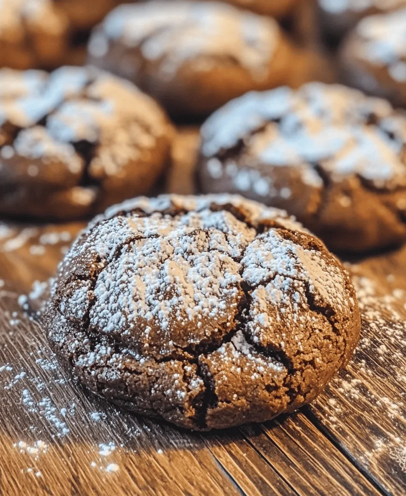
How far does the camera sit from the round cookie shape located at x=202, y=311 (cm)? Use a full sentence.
The distance from the camera to the round cookie shape located at x=202, y=311 is 15.9 centimetres.
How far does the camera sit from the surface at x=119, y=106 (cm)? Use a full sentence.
The distance from the camera to the surface at x=119, y=106 is 22.3 centimetres.
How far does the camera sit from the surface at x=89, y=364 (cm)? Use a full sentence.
The distance from the camera to the surface at x=89, y=364 is 16.0 centimetres.
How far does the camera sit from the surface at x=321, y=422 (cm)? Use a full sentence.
The distance from the camera to the surface at x=321, y=422 is 16.3 centimetres.
